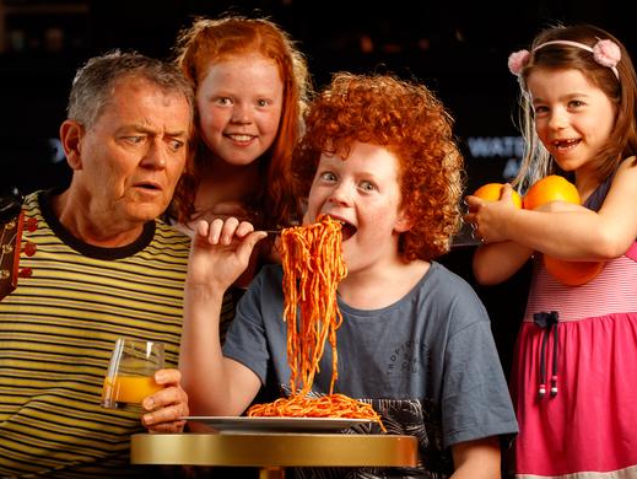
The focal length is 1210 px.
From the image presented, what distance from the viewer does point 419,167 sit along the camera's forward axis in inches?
104

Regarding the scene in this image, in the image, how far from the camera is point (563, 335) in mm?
2753

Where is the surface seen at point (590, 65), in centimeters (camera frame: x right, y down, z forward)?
(64, -41, 286)

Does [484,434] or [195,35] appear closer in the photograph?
[484,434]

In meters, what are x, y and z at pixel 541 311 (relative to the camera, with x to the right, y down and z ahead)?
(0.52, 0.17, 2.81)

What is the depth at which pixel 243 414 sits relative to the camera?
2732 mm

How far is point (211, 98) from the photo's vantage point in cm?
342

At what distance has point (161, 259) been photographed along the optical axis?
9.21 feet

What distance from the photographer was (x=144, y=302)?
2.75 meters

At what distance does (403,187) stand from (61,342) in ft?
2.74

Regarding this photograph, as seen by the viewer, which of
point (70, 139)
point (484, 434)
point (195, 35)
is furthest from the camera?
point (195, 35)

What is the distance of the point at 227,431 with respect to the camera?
218 cm

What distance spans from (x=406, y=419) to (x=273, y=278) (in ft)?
1.48

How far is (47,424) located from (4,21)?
665 centimetres

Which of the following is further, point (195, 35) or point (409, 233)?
point (195, 35)

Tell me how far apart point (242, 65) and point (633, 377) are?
4.66 ft

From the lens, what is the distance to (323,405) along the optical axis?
91.8 inches

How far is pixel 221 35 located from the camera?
3.51 meters

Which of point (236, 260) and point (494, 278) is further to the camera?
point (494, 278)

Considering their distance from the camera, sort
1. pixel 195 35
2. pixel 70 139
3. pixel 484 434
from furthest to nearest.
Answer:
pixel 195 35 > pixel 70 139 > pixel 484 434

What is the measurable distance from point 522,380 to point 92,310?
988 millimetres

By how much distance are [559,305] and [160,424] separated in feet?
3.29

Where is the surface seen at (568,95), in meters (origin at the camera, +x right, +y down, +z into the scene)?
(0.58, -0.34, 2.83)
